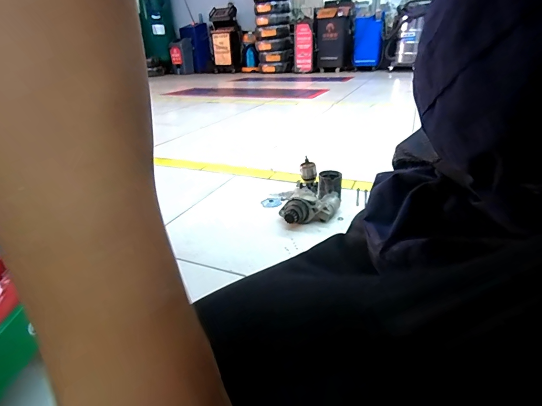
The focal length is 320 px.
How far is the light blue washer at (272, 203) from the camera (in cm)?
101.4
